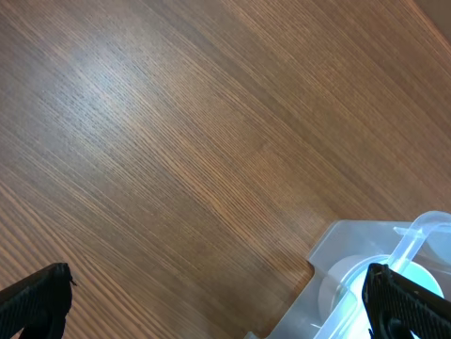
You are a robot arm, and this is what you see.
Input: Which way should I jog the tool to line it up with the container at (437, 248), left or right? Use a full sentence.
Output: With respect to the fingers, the container is located on the right.
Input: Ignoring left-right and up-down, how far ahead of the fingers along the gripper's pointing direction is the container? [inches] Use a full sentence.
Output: The along-axis distance from the fingertips to the container works out to 5.7 in.
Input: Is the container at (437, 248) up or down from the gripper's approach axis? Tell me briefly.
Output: Shift down.
